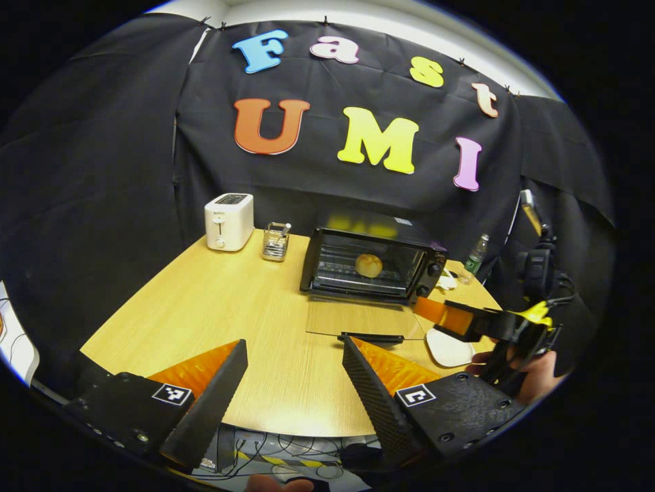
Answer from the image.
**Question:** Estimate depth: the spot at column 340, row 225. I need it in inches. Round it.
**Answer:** About 18 inches.

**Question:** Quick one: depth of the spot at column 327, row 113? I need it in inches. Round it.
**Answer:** About 29 inches.

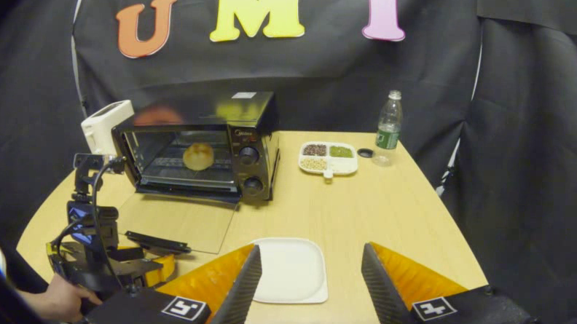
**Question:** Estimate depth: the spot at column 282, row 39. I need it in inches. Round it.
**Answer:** About 29 inches.

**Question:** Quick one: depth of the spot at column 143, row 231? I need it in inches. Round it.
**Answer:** About 15 inches.

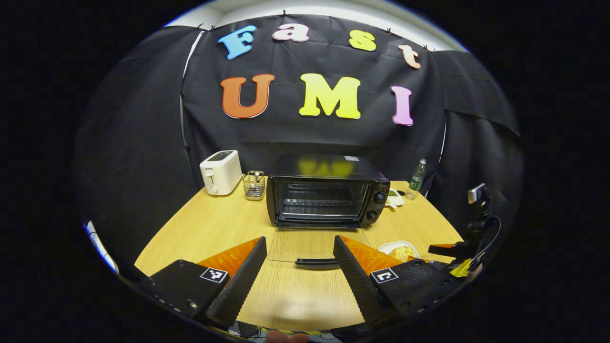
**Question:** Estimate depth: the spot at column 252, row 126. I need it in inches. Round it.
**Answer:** About 28 inches.

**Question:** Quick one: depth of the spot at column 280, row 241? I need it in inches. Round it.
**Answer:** About 15 inches.

